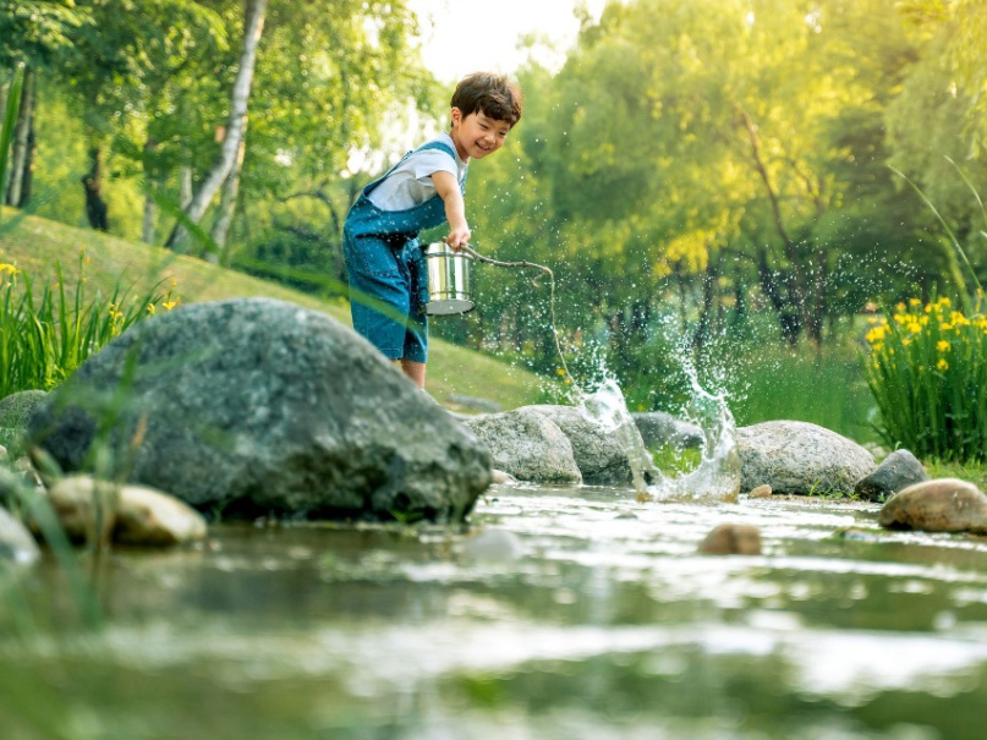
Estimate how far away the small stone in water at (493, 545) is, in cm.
318.5
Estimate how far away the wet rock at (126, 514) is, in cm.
293.4
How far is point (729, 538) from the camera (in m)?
3.506
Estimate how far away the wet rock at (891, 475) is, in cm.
704.3
